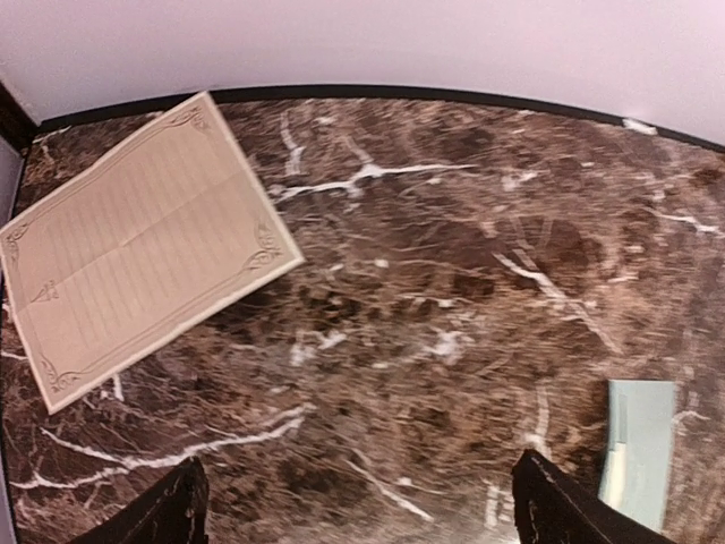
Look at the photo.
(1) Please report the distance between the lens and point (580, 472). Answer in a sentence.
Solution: The distance between the lens and point (580, 472) is 0.288 metres.
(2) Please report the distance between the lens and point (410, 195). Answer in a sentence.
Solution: The distance between the lens and point (410, 195) is 0.337 metres.
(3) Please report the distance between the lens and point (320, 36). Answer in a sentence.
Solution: The distance between the lens and point (320, 36) is 0.312 metres.
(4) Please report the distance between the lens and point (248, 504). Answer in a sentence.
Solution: The distance between the lens and point (248, 504) is 0.250 metres.
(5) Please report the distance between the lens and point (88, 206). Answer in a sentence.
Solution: The distance between the lens and point (88, 206) is 0.292 metres.
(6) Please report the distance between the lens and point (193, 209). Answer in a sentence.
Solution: The distance between the lens and point (193, 209) is 0.300 metres.
